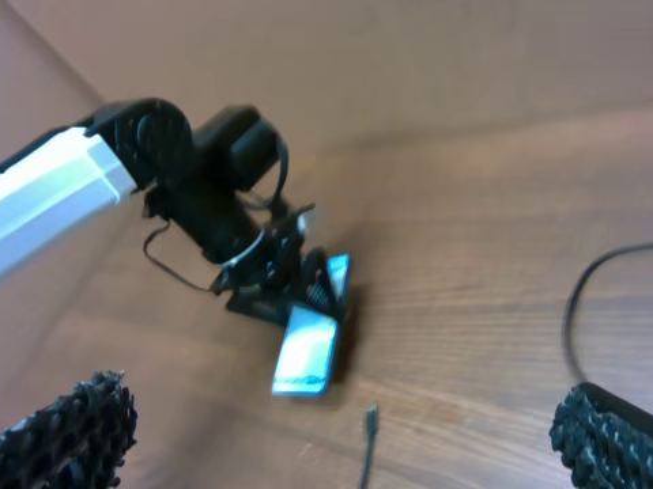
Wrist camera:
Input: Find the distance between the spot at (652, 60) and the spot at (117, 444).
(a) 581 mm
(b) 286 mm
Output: (a) 581 mm
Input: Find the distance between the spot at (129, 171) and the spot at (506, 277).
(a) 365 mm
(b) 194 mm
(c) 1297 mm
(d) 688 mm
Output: (a) 365 mm
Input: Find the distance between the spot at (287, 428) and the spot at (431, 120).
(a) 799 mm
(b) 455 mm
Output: (b) 455 mm
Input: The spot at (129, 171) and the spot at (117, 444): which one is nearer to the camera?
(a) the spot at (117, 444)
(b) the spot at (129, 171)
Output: (a) the spot at (117, 444)
